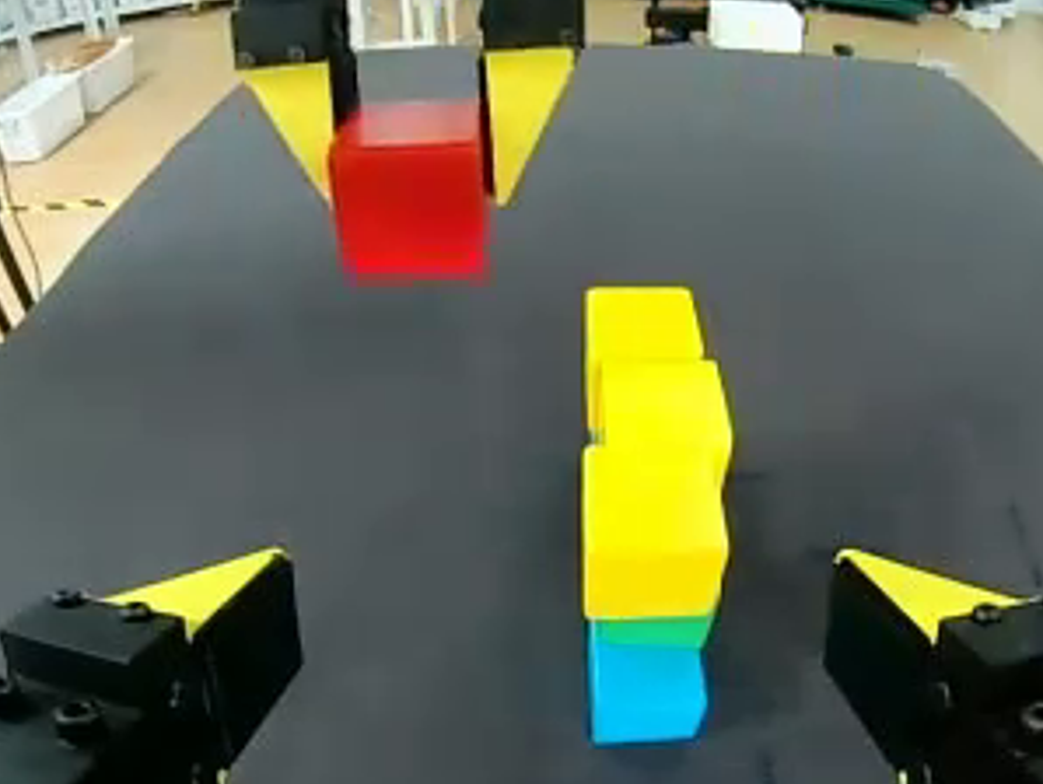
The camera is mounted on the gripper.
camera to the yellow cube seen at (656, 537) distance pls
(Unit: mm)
roughly 149 millimetres

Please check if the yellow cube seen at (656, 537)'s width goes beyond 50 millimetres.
no

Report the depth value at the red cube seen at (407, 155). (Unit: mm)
roughly 144 millimetres

